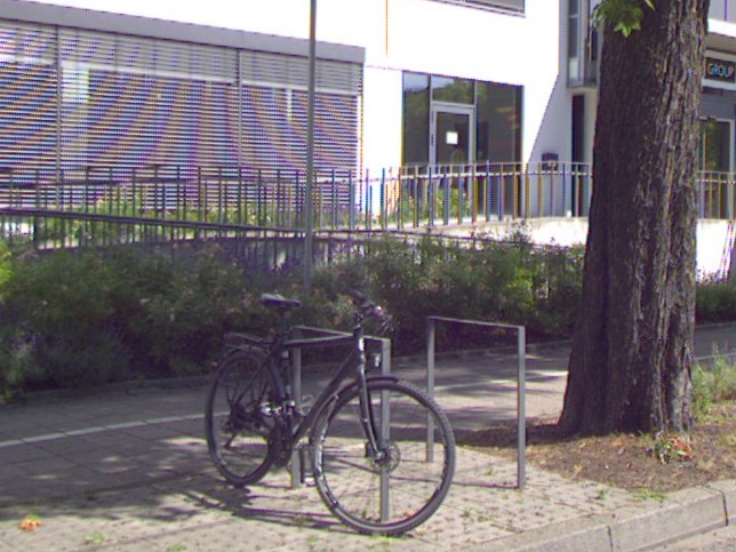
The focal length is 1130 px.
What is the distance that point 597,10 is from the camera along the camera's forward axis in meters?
6.98

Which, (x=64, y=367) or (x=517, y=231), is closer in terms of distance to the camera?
(x=64, y=367)

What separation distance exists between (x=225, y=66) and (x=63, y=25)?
2.99 metres

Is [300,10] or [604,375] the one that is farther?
[300,10]

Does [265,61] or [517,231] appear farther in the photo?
[265,61]

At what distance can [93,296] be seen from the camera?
9.55 m

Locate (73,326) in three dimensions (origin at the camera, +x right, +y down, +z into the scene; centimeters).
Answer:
(-242, 39, 937)

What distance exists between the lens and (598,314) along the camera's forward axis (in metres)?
7.20

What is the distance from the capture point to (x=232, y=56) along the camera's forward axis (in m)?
19.3

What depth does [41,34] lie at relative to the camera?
1701 cm

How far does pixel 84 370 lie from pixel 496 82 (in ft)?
62.5

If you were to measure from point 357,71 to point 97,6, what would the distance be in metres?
5.30

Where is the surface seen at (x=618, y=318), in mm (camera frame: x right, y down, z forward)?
(1560, 249, 7101)

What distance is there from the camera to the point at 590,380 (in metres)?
7.29

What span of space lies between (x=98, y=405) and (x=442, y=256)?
16.9ft

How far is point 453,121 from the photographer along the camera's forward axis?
28.1 meters

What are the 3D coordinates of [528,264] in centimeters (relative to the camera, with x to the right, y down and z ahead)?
(193, -14, 1362)

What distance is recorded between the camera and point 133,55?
17974mm

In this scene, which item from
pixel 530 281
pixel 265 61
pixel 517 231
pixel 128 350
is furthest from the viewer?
pixel 265 61

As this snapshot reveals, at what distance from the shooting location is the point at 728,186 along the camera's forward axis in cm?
2699

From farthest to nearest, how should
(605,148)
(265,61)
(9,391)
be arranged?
(265,61)
(9,391)
(605,148)

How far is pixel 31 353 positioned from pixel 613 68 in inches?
192

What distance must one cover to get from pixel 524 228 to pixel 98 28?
7.54 m
